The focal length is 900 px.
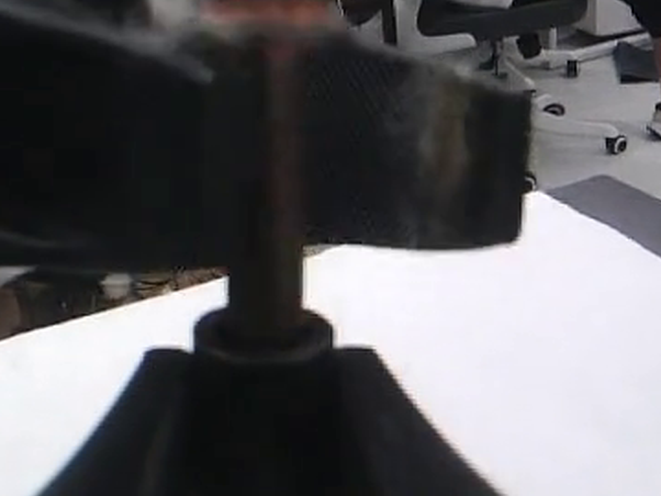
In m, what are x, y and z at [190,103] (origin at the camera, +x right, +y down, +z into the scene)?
(-0.016, -0.016, 0.099)

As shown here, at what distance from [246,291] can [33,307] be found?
6.735 ft

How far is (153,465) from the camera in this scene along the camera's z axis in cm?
8.9

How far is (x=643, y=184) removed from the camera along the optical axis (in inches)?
100.01

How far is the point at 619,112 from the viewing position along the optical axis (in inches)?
119.94

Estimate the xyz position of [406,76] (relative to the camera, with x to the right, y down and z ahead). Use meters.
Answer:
(0.009, -0.021, 0.109)

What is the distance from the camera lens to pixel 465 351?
24.54 inches

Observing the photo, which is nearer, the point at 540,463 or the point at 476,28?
the point at 540,463

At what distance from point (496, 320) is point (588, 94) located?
275.6 cm

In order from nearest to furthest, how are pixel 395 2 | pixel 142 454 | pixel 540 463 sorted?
pixel 142 454, pixel 540 463, pixel 395 2

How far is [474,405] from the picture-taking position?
572mm

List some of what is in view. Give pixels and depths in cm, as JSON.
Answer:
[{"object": "sleeve", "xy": [261, 427], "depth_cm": 10.4}]

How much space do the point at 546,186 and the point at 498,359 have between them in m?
2.064

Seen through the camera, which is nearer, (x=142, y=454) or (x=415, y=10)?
(x=142, y=454)

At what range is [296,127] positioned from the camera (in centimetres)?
10.0

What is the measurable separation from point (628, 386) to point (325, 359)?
0.505 meters

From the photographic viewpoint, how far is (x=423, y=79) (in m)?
0.111

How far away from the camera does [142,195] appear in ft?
0.342
